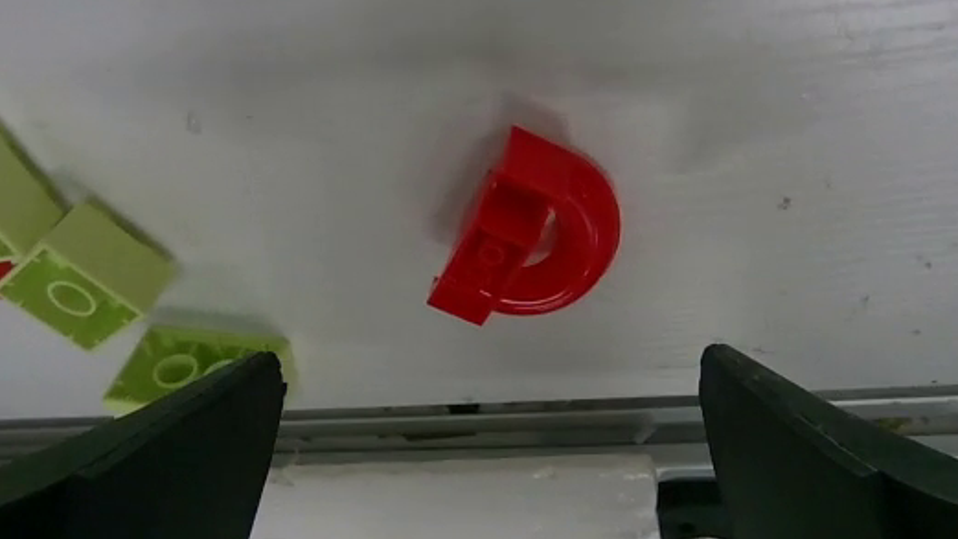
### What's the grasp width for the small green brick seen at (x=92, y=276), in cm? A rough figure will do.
roughly 3 cm

